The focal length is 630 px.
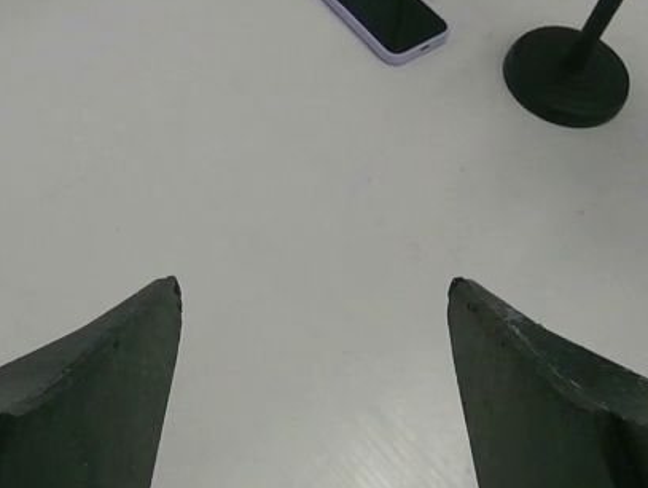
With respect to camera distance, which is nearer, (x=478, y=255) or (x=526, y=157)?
(x=478, y=255)

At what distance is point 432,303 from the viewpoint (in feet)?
1.483

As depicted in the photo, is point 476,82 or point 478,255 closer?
point 478,255

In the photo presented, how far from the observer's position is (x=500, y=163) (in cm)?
51.5

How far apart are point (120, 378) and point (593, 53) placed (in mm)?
565

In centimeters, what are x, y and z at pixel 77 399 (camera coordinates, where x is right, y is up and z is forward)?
(-3.4, -2.2, 8.8)

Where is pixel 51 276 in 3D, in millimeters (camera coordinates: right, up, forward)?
(-192, -23, 438)

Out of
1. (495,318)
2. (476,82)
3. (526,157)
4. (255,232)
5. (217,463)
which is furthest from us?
(476,82)

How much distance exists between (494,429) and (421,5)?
542 millimetres

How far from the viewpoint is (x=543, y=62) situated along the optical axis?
55.3cm

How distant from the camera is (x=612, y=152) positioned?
53.0cm

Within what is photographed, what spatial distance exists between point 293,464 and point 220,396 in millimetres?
64

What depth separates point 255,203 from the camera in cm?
47.9

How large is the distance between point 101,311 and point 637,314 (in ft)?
1.263

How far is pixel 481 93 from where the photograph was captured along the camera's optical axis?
1.804 feet

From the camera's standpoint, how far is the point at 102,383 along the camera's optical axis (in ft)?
0.319

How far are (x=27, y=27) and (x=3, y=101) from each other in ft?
0.276

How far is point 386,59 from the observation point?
0.556 m

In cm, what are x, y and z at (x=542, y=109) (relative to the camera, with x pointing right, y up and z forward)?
(18.9, 11.6, 53.6)

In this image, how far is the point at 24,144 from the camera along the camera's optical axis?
48.7 cm

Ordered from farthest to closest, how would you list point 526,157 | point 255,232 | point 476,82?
point 476,82 → point 526,157 → point 255,232

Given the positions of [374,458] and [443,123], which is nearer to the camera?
[374,458]

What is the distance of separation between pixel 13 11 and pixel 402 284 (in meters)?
0.424
